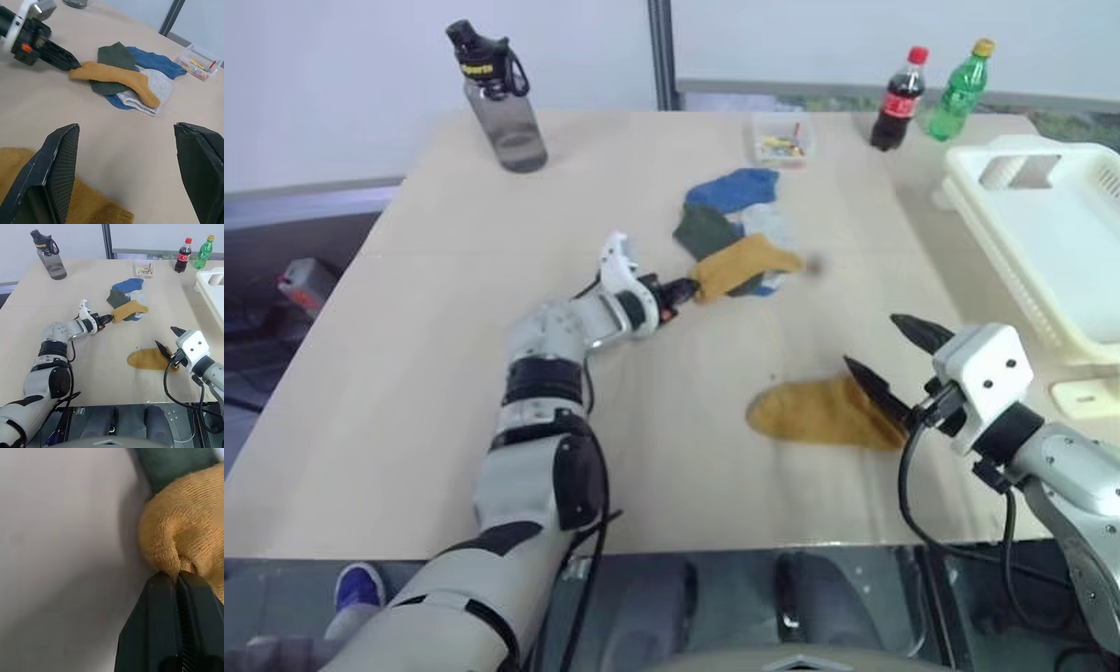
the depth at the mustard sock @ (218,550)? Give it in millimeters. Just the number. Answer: 108
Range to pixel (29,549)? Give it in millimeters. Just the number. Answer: 76
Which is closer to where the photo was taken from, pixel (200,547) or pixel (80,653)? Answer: pixel (80,653)
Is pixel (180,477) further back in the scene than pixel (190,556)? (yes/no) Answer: yes
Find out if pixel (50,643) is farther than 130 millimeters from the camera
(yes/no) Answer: no
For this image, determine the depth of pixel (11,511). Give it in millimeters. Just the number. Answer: 76
